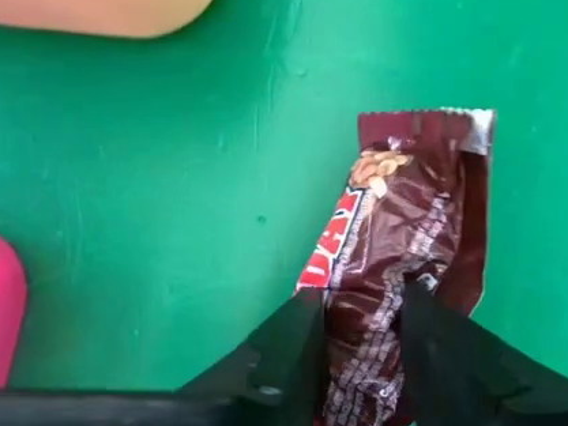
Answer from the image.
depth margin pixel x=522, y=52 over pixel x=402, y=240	0.022 m
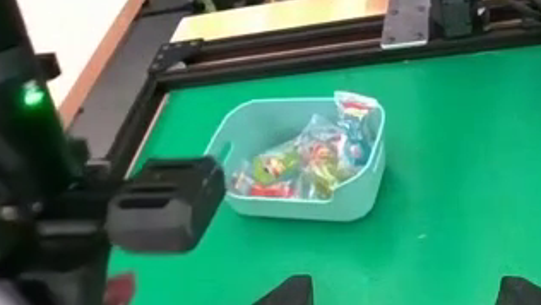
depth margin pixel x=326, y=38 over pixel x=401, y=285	0.270 m
